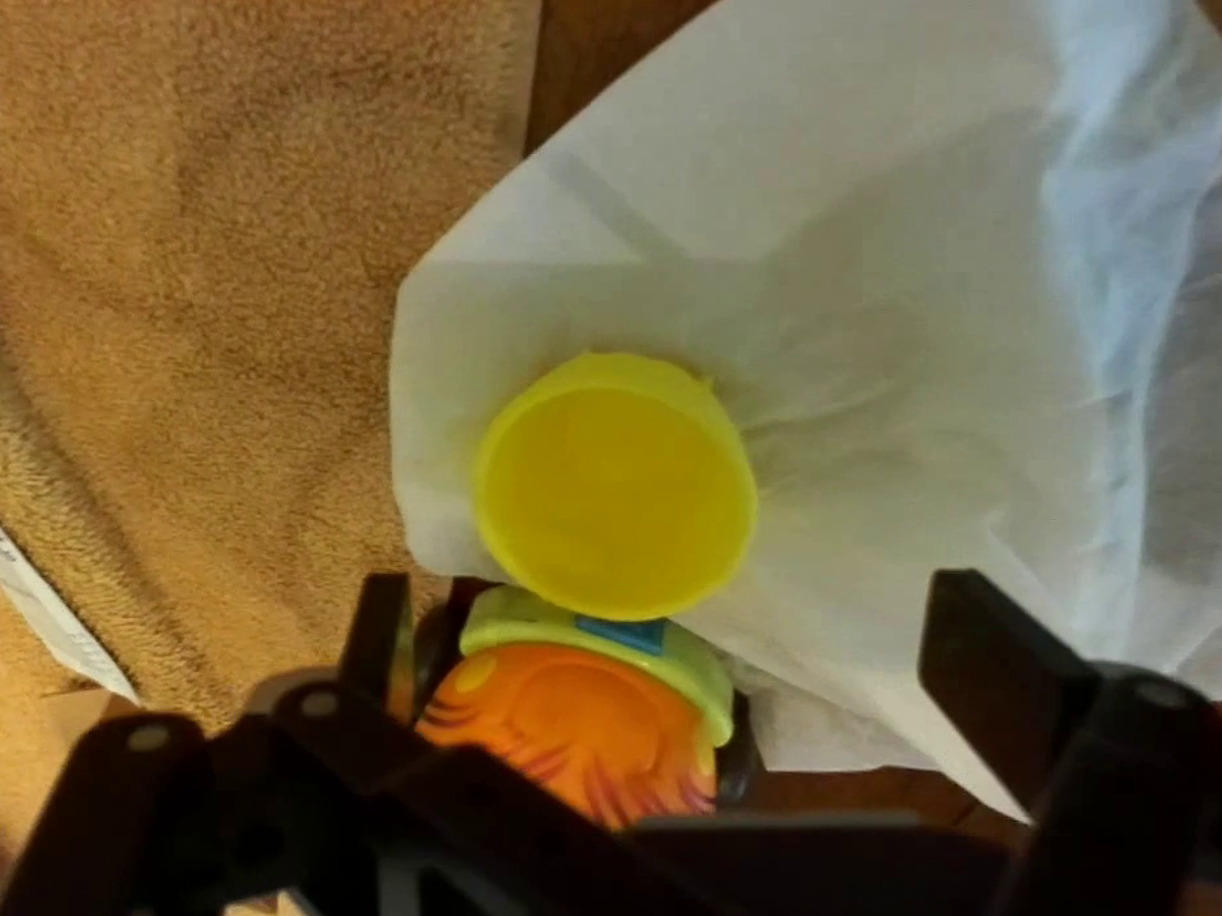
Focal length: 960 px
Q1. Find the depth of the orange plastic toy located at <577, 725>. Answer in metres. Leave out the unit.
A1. 0.23

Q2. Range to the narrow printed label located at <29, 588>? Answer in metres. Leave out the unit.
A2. 0.28

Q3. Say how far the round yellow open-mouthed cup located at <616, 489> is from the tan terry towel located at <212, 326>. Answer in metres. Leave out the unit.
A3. 0.11

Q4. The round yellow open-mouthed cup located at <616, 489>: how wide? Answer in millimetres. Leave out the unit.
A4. 60

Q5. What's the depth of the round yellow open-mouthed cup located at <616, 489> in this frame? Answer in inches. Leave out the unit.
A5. 8

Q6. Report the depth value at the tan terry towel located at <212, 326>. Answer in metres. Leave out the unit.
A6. 0.24

